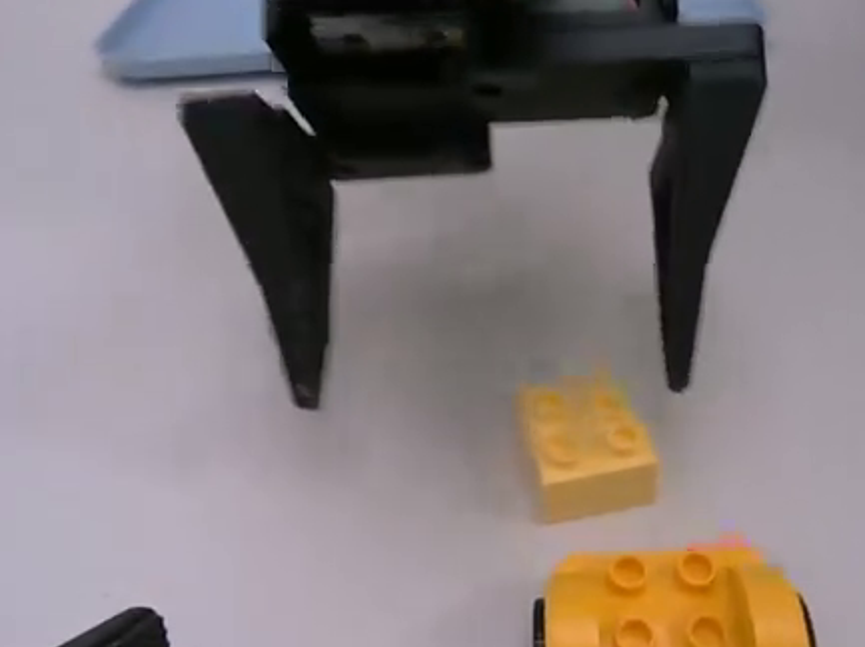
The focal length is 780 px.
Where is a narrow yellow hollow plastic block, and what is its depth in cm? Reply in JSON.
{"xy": [592, 450], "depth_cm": 21.7}
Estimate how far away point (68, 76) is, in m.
0.442
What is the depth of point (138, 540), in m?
0.222
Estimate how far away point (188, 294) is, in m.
0.299
